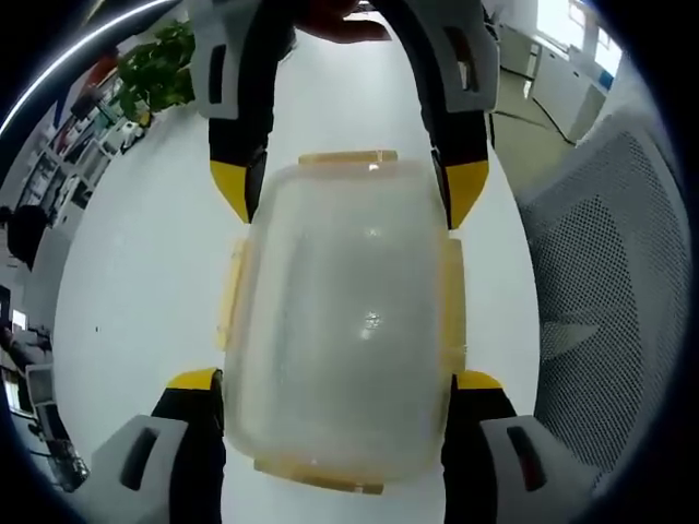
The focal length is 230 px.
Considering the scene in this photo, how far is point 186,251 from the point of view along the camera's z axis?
220 mm

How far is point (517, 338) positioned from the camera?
139 millimetres

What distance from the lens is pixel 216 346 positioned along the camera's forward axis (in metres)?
0.17

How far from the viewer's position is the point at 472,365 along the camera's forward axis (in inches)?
5.53

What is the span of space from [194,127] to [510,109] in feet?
7.51

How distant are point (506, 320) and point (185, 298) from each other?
29.9cm

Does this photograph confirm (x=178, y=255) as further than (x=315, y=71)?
No

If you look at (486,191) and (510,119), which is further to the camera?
(510,119)

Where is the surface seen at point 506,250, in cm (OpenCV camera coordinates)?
(14.3, -1.2, 16.7)

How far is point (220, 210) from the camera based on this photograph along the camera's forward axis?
0.23m

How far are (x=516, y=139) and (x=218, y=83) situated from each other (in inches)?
75.19

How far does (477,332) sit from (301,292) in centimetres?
13.6

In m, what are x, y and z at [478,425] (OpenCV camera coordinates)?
(0.047, 0.056, 0.055)

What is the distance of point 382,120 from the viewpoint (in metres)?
0.24

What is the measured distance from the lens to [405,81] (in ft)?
0.93

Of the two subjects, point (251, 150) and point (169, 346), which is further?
point (169, 346)

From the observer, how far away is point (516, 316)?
14.6 cm
